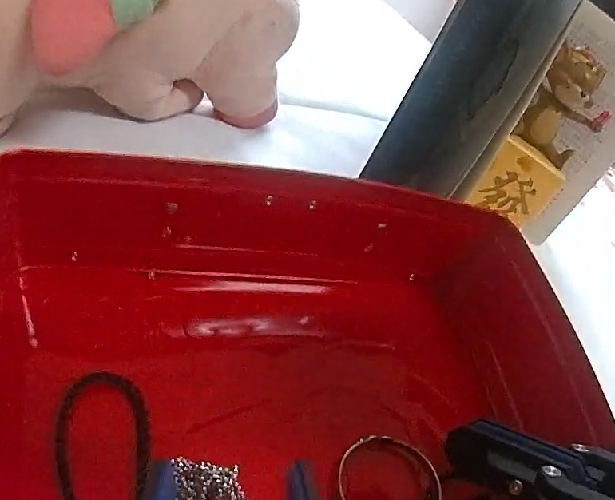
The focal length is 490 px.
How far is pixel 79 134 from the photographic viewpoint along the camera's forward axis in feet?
0.898

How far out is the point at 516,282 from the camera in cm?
24.3

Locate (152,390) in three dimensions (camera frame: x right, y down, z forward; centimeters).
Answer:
(-6.1, 5.5, 18.1)

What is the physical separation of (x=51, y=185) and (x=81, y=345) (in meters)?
0.066

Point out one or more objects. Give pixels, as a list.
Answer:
- black braided cord [101, 439]
- silver chain [212, 499]

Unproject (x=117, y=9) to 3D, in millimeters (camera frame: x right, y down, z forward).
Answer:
(-80, -115, 195)

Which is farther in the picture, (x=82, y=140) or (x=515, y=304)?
(x=82, y=140)

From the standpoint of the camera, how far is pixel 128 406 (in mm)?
172

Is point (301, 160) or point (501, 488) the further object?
point (301, 160)

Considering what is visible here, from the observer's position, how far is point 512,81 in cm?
24.1

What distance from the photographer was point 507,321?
0.246 meters

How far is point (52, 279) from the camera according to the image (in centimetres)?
19.6

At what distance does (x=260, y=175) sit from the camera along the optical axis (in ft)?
0.652

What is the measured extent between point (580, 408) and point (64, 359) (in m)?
0.229

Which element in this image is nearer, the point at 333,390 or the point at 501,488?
the point at 501,488

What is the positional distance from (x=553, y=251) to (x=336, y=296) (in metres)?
0.273

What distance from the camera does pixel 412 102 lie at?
26.5 centimetres
